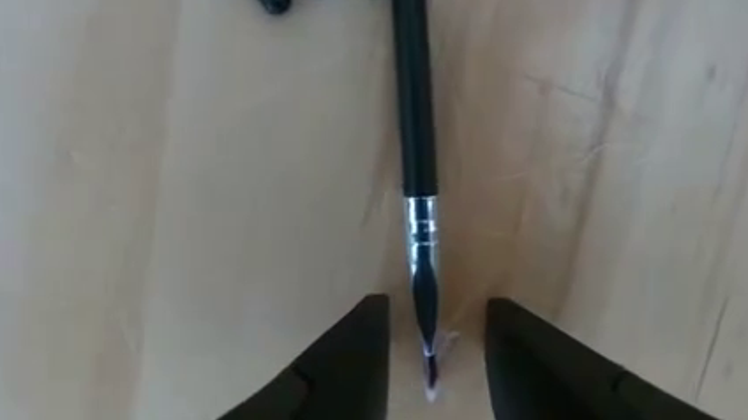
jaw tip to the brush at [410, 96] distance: 0.043 meters.
